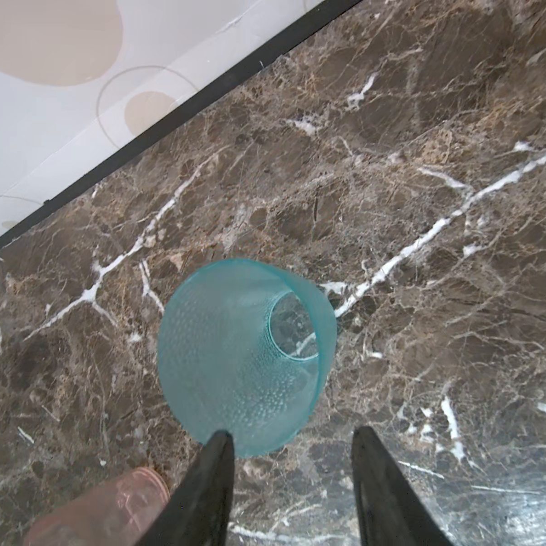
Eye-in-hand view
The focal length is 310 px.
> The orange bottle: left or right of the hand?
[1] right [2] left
2
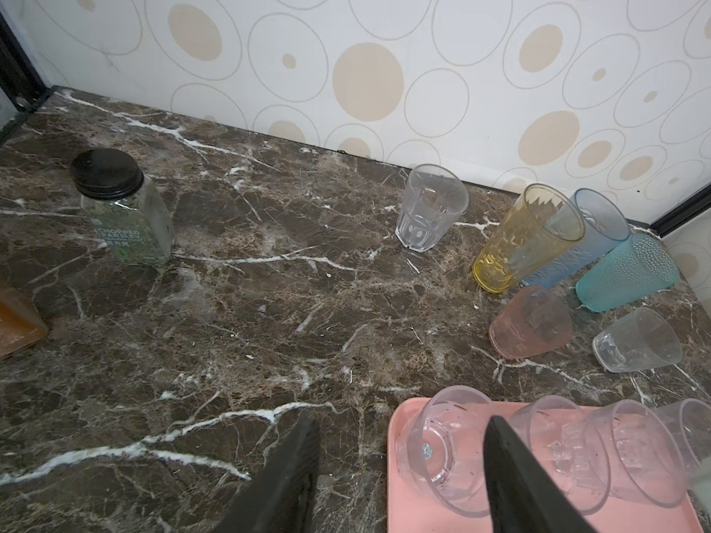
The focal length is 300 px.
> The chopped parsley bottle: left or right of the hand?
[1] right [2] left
2
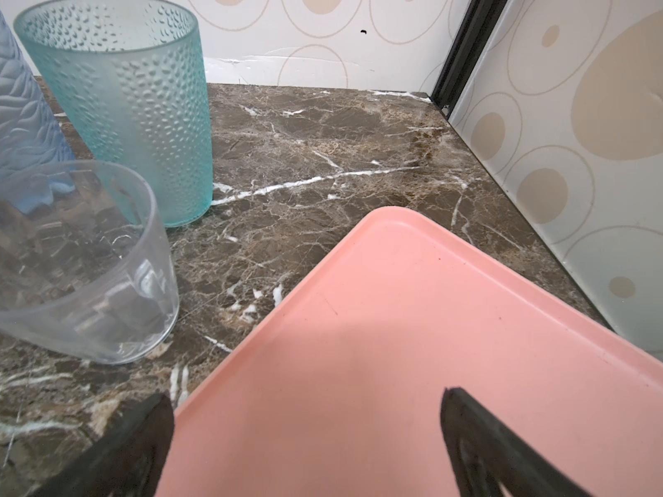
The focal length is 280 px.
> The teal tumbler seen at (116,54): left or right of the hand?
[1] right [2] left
2
